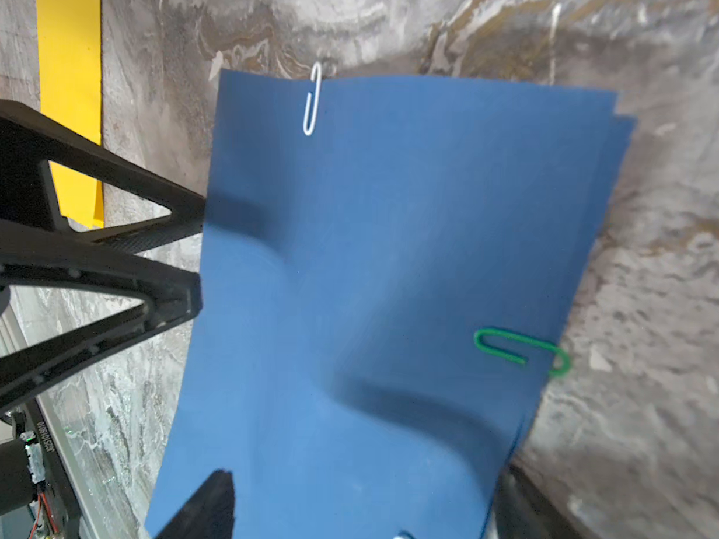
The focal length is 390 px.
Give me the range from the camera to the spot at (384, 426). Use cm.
roughly 11.5 centimetres
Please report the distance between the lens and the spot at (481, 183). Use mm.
roughly 92 millimetres
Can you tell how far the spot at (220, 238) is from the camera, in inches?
roughly 6.6 inches
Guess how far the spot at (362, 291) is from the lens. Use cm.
roughly 11.6 centimetres
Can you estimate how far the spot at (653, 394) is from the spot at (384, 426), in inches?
roughly 2.7 inches
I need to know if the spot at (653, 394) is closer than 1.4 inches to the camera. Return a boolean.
false
